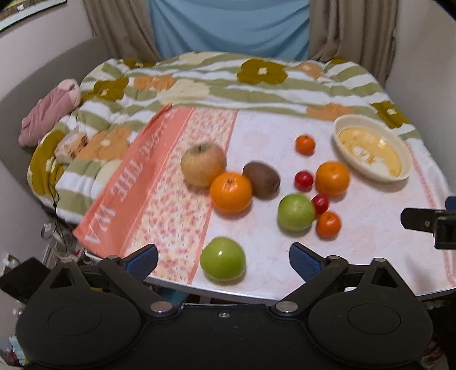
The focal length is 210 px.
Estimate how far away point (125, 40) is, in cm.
111.4
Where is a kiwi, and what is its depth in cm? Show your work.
Pixel: (265, 179)
Opposite edges: (253, 161), (272, 196)
Span in pixels = √((272 - 253)² + (196 - 161)²) = 40 px
Physical span ≈ 6.3 cm
Depth = focal length · physical span / span in pixels = 210 · 6.3 / 40 = 33.1 cm
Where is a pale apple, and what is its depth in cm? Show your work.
Pixel: (203, 162)
Opposite edges: (185, 181), (219, 146)
Span in pixels = √((219 - 185)² + (181 - 146)²) = 49 px
Physical span ≈ 7.4 cm
Depth = focal length · physical span / span in pixels = 210 · 7.4 / 49 = 31.7 cm
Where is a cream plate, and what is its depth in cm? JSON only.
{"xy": [377, 153], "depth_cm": 36.2}
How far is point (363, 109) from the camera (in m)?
0.73
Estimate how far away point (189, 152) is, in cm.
31.7
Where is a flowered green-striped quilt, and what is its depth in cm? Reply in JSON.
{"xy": [122, 93], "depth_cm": 89.9}
